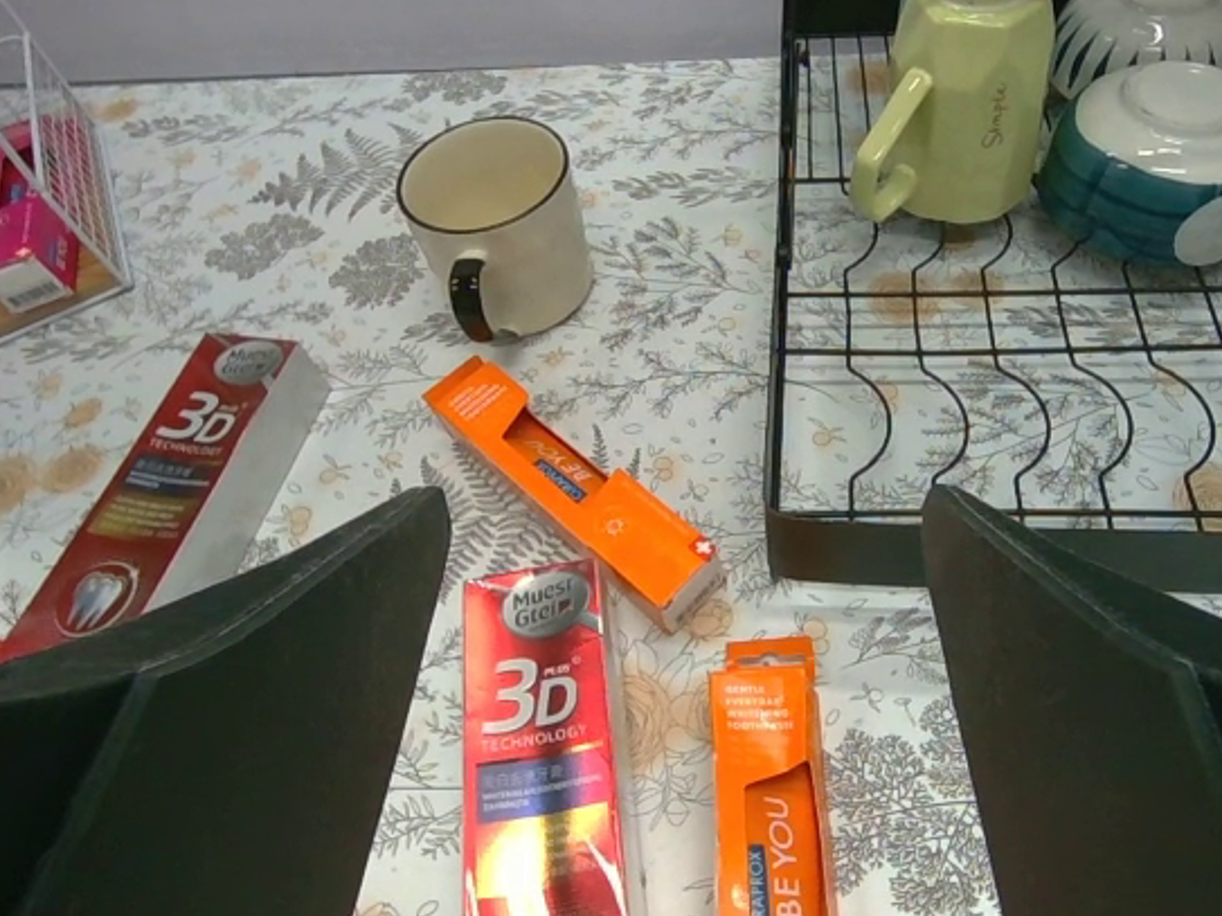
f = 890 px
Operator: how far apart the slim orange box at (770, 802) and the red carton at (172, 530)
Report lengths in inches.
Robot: Roughly 11.2 inches.
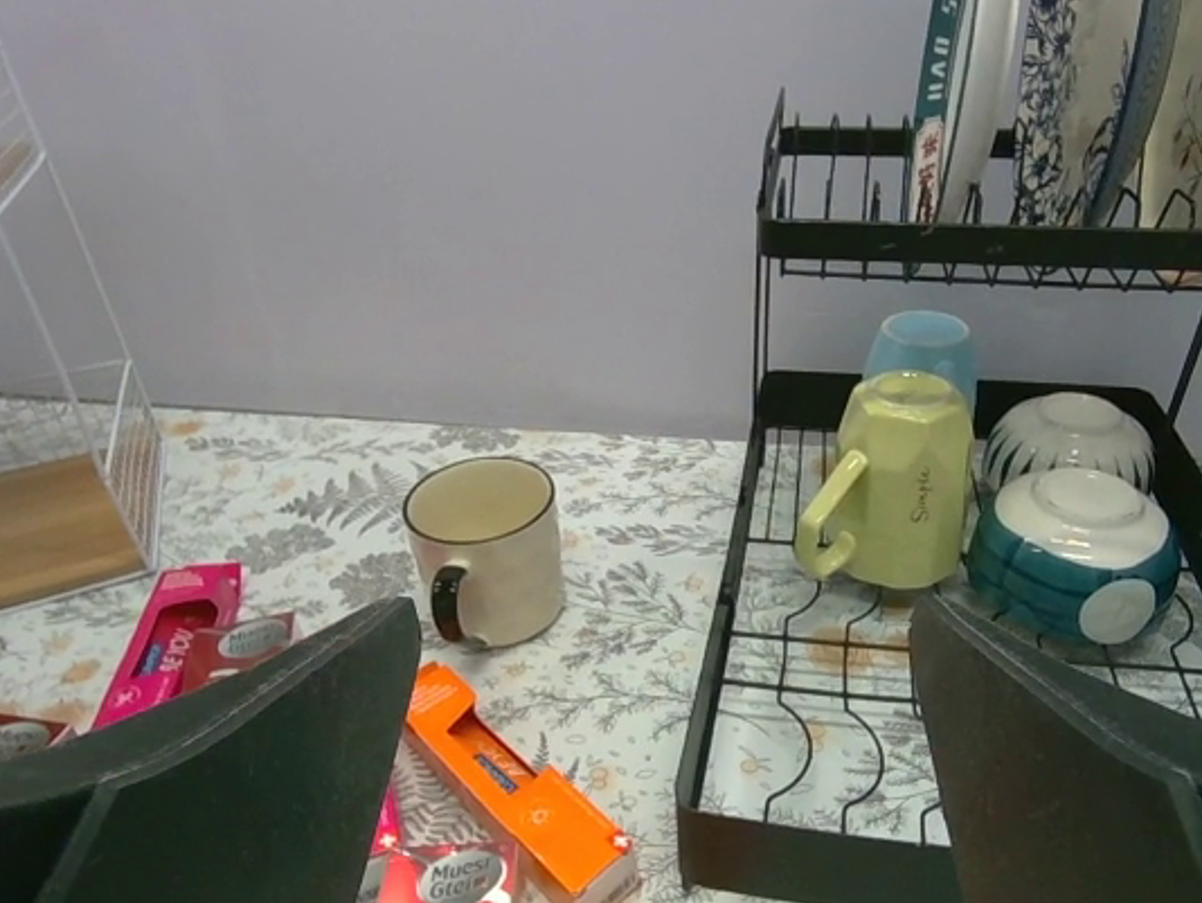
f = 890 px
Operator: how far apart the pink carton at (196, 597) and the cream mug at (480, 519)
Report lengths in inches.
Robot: Roughly 7.1 inches.
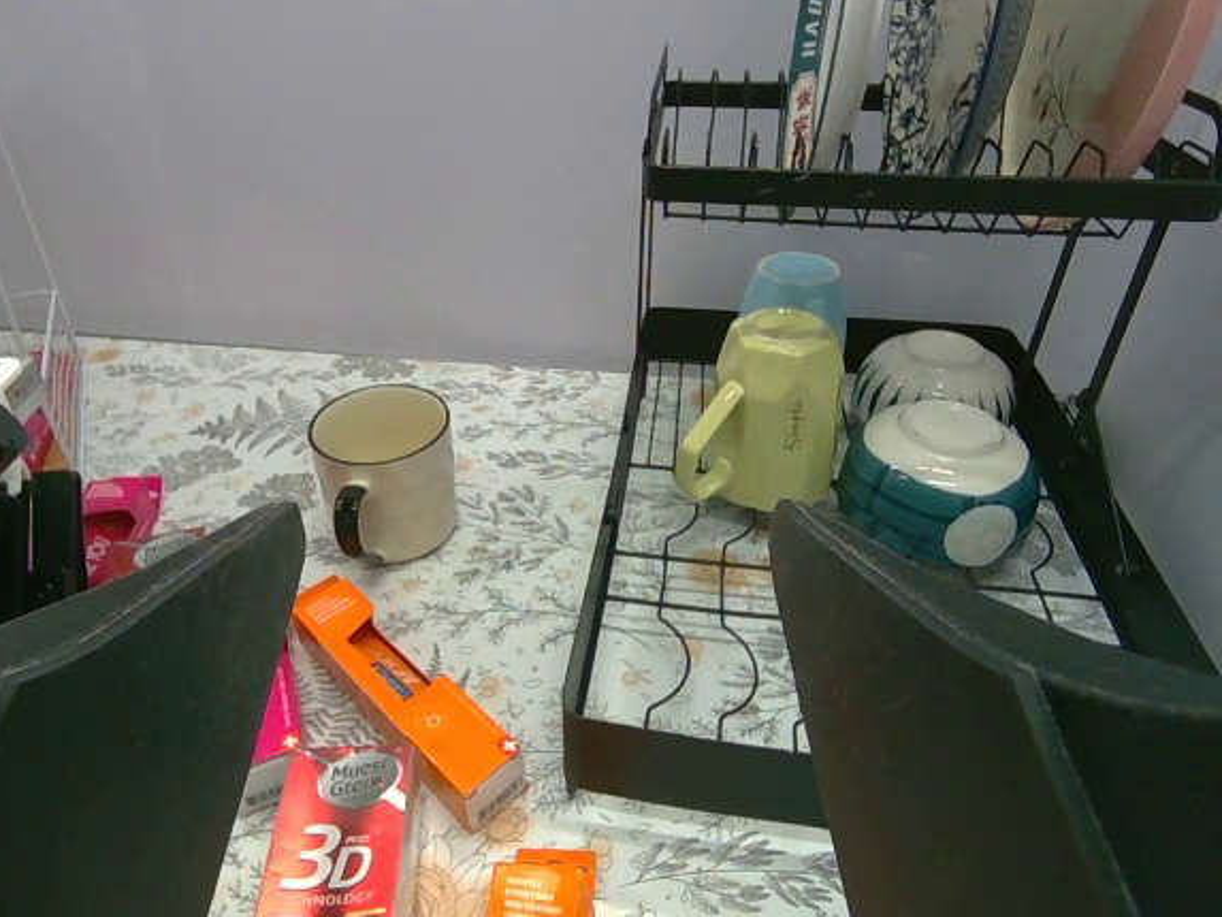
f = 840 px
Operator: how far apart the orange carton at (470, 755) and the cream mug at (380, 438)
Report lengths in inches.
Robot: Roughly 9.1 inches.
